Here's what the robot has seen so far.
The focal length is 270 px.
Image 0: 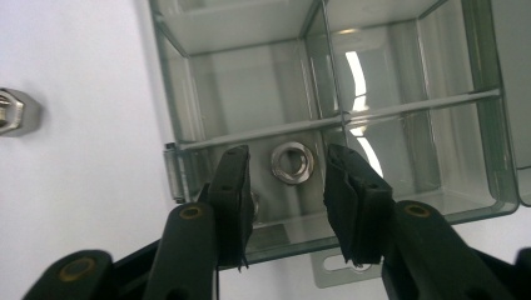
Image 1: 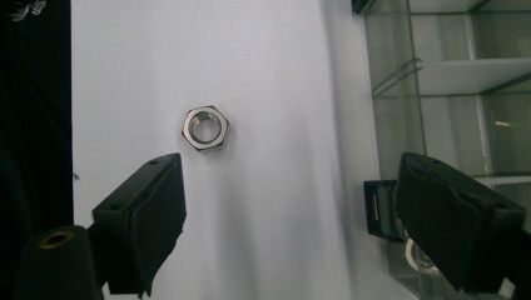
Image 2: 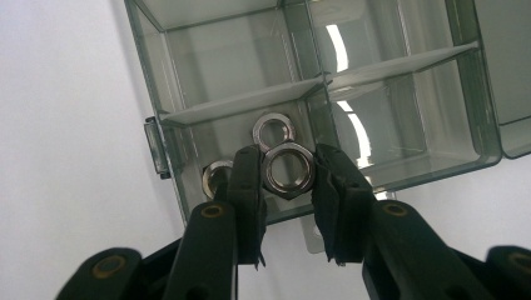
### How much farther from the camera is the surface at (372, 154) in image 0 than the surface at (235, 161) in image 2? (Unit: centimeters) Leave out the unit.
5.8

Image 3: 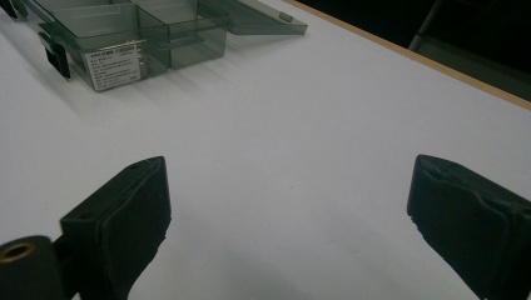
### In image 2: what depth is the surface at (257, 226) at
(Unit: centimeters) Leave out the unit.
7.1

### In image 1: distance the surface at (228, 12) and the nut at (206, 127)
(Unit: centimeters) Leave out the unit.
6.5

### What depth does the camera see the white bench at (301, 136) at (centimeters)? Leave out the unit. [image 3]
20.9

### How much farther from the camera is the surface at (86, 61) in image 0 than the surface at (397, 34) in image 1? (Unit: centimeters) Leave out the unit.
2.4

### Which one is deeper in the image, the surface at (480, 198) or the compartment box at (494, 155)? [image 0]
surface at (480, 198)

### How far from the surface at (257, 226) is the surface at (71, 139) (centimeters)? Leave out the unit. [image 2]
11.9

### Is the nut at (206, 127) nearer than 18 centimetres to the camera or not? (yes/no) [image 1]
yes

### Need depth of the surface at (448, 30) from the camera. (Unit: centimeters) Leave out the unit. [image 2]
14.6

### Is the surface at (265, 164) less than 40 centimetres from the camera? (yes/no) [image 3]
yes

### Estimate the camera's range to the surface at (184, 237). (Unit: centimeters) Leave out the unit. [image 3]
13.6

